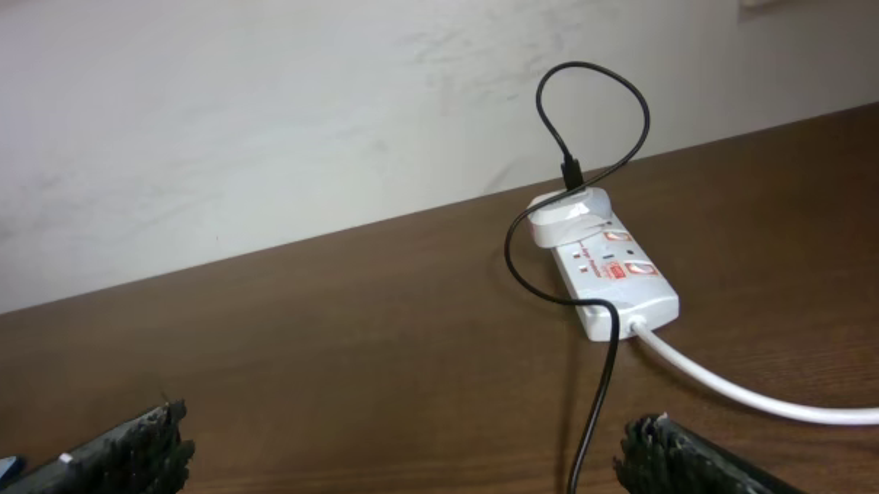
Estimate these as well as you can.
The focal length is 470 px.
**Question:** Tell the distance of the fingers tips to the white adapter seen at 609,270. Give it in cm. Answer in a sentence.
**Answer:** The straight-line distance between the gripper tips and the white adapter seen at 609,270 is 31.1 cm.

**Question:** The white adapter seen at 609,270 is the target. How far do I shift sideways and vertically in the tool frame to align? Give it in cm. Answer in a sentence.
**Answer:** The alignment correction needed for the white adapter seen at 609,270 in gripper coordinates is 15.2 cm right and 8.7 cm down.

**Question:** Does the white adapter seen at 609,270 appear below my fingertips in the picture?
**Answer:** No.

